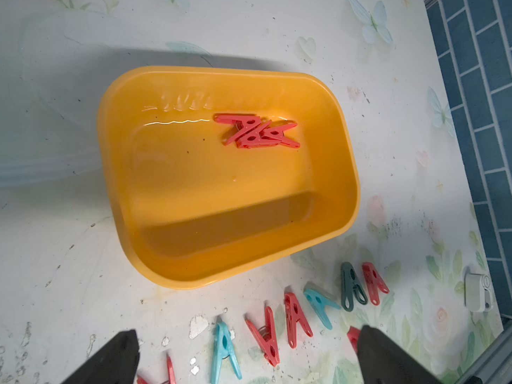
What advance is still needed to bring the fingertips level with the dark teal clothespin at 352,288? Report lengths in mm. About 166 millimeters
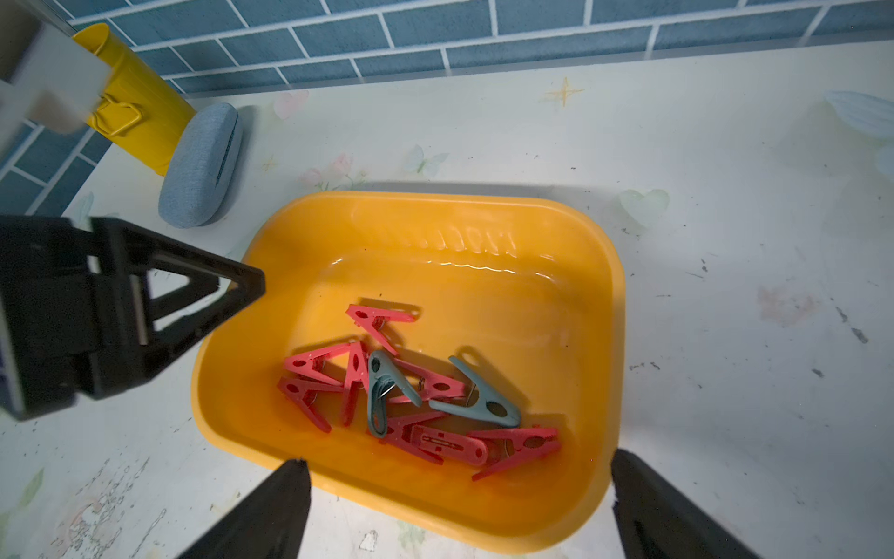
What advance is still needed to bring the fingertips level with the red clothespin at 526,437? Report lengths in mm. About 72 millimeters
